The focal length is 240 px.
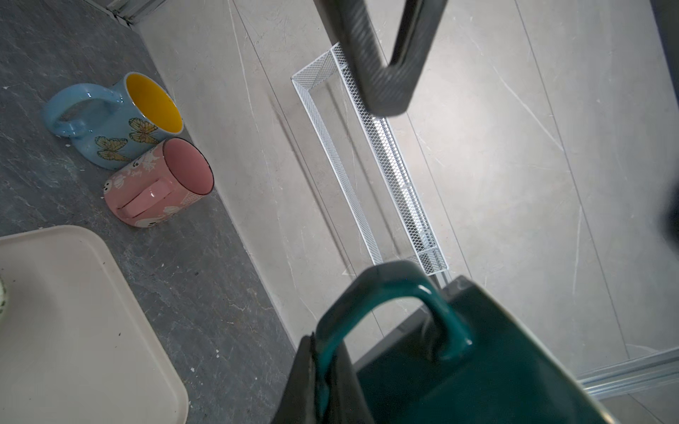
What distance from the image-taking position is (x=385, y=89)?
0.079 metres

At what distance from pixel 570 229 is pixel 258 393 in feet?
2.406

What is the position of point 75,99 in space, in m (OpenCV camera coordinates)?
(-0.269, -0.115, 0.258)

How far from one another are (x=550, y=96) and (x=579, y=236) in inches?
11.51

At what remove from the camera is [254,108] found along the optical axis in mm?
574

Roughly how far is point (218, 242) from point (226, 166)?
0.638 feet

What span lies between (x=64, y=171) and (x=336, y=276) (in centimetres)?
52.2

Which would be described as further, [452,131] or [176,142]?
[452,131]

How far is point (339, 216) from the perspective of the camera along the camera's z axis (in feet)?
1.943

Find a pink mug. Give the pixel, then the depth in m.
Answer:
(162, 184), 0.287 m

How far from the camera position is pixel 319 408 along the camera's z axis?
7.5 centimetres

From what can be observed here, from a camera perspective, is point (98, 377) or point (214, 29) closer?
point (98, 377)

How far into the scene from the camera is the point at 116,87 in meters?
0.293

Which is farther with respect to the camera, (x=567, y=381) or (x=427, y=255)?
(x=427, y=255)

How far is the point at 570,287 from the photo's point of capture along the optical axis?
0.548 m

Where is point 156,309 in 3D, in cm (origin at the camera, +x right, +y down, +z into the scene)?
(-23.7, 12.9, 33.7)

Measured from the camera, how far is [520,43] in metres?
0.483

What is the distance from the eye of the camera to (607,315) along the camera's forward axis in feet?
1.796
